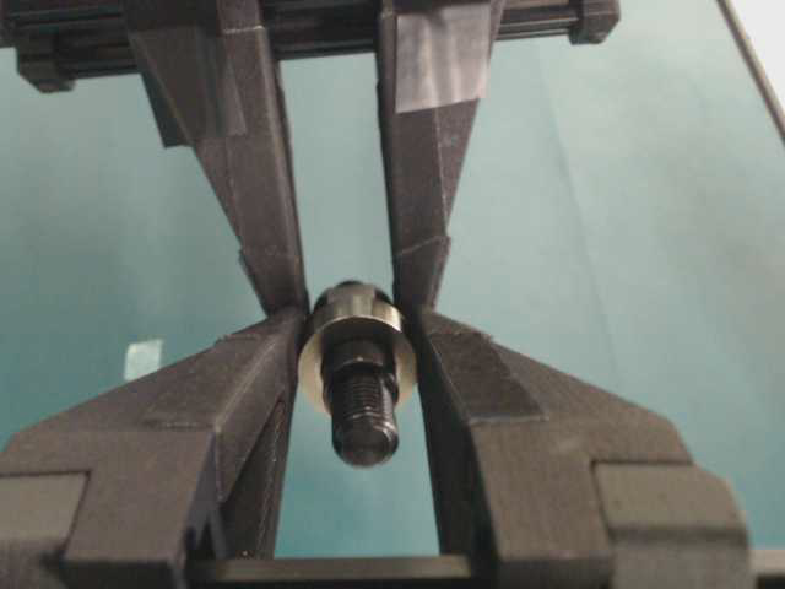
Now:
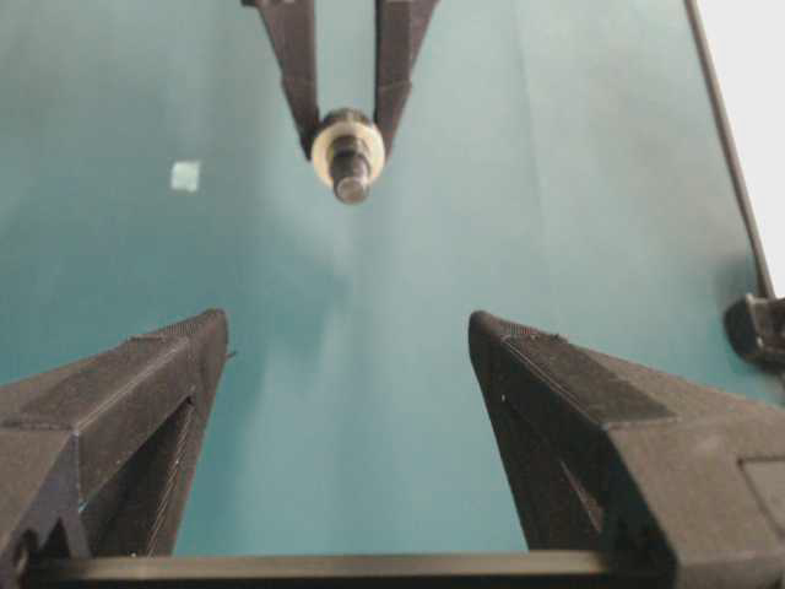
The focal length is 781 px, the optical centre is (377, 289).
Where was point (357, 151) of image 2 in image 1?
[371, 366]
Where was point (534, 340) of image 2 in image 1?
on the gripper
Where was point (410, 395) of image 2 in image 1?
out of view
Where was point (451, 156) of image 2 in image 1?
[495, 295]
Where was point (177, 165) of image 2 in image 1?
[132, 348]
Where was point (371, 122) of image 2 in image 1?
[390, 304]
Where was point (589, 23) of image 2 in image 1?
[641, 108]
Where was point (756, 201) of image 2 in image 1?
out of view
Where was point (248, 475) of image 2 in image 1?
out of view
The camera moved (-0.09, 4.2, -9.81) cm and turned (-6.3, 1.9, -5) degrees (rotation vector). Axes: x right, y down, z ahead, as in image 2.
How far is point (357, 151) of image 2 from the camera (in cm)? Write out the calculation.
Same point in image 1: (371, 366)
Lens distortion: small
Without the rotation = (371, 366) rotated by (6.3, -1.9, 5) degrees = (342, 278)
Shift in y = 278 - 151 = 127 px
Pixels from centre = 278 - 289 = -11 px
Depth = (focal length × move down - pixels from centre × move ahead) / shift = (781 × 4.2 - (-11) × (-9.81)) / 127 = (3280.2 - 107.91) / 127 = 3172.29 / 127 = 25.0 cm
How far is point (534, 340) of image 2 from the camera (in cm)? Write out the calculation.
Same point in image 1: it moves with the camera, so can't triangulate
Estimated depth ≈ 12.7 cm
